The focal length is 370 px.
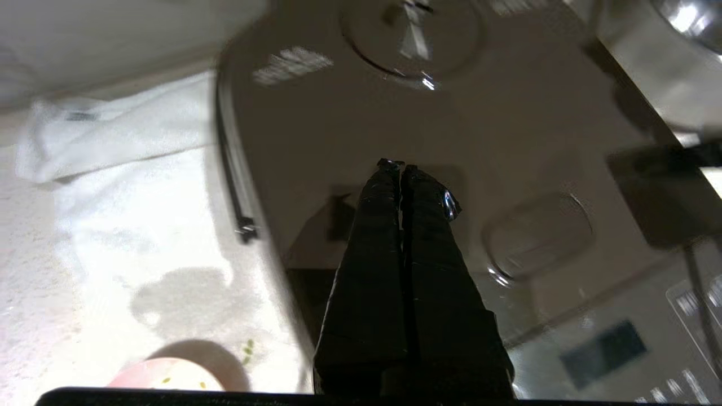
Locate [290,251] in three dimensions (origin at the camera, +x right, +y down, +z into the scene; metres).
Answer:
(-0.039, 0.023, 0.194)

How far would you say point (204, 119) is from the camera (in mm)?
421

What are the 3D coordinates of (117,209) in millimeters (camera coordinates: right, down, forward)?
(-263, 2, 388)

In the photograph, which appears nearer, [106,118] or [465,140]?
[465,140]

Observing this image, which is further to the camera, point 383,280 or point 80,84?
point 80,84

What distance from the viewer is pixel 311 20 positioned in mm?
248

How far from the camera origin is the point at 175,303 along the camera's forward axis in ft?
1.186

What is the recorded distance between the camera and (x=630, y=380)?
18.3 cm

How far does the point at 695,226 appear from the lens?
21.6 centimetres

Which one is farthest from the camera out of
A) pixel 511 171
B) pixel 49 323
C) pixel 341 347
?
pixel 49 323

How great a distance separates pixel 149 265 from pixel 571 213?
37.9 cm

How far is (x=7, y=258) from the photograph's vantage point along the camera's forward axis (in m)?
0.369

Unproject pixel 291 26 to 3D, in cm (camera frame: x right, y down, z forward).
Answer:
(-4.8, -12.2, 24.6)

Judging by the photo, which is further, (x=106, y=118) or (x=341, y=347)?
(x=106, y=118)

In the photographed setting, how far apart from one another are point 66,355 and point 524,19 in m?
0.484

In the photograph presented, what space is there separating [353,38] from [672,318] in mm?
248

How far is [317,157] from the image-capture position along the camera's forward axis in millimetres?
213

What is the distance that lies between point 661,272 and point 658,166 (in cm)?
6.7

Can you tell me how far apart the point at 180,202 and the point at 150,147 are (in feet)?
0.239

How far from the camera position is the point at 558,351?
0.605 ft

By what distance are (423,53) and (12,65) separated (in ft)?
1.371

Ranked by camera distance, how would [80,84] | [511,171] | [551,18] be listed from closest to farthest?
[511,171] → [551,18] → [80,84]

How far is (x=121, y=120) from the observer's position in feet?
1.307
